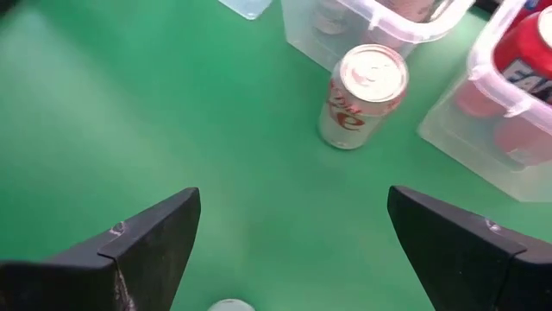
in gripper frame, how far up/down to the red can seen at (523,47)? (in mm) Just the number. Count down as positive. -59
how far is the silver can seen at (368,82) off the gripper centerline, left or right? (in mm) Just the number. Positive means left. -66
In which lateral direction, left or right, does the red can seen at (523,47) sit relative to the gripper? right
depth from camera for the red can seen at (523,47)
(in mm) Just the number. 246
